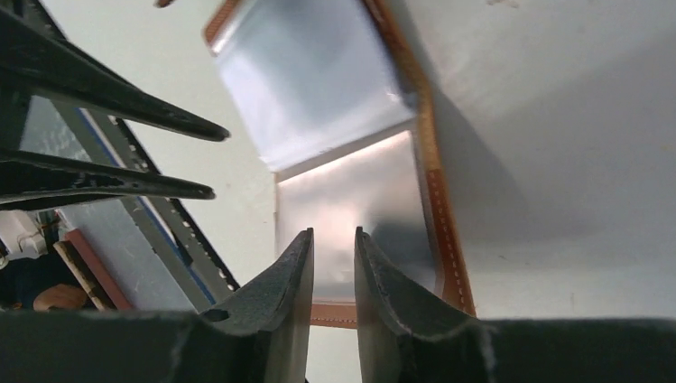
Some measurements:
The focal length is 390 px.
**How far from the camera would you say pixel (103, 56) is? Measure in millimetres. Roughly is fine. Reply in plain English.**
The camera sees pixel (103, 56) at a depth of 291 mm.

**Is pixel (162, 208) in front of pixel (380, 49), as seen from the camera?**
no

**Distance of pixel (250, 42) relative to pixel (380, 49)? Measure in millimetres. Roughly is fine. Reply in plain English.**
Going straight from pixel (380, 49) to pixel (250, 42) covers 67 mm.

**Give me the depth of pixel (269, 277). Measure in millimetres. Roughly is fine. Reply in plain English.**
Looking through the camera, pixel (269, 277) is about 97 mm away.

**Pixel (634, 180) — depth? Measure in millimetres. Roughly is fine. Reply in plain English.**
Judging by eye, pixel (634, 180) is 106 mm from the camera.

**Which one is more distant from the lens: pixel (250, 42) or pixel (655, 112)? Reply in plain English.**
Given pixel (250, 42) and pixel (655, 112), the farther one from the lens is pixel (250, 42).

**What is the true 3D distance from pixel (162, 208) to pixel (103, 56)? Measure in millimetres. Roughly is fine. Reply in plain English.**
Measured in 3D, the distance from pixel (162, 208) to pixel (103, 56) is 135 mm.

